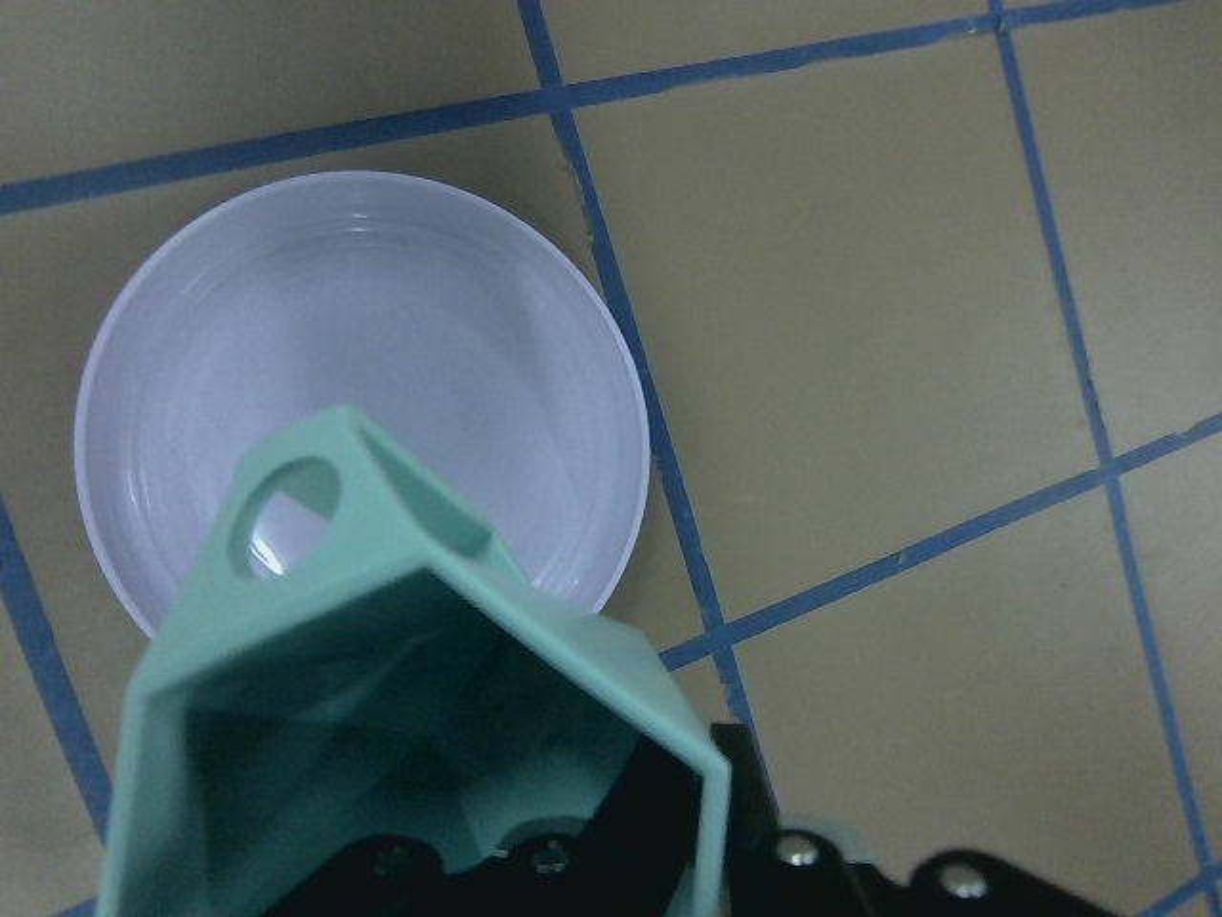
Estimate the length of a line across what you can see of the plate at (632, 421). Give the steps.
Actual span ≈ 19.4 cm
Edges: (75, 413), (639, 380)
Span in the image = sqrt((639 - 75)^2 + (413 - 380)^2) = 565 px
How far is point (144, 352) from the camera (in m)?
0.298
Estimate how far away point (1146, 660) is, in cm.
47.9
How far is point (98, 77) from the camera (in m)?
0.306
